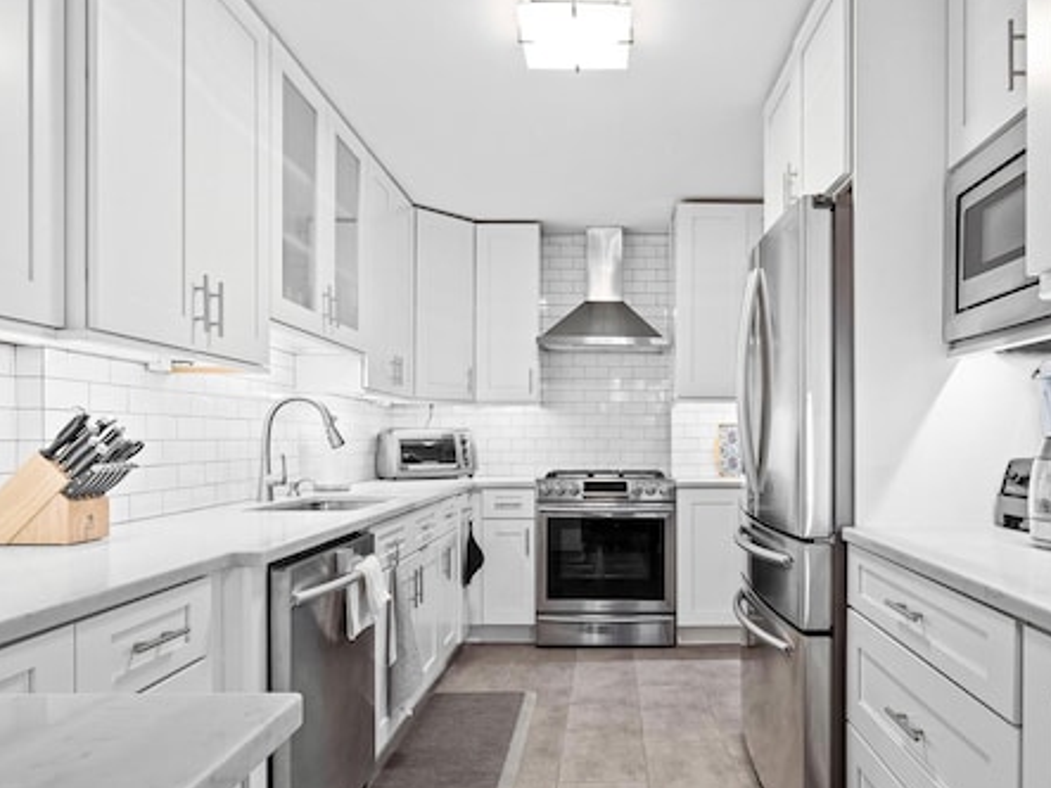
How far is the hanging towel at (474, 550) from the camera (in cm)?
434.8
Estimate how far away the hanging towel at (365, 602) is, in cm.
235.0
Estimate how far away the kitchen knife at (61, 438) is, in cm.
179.3
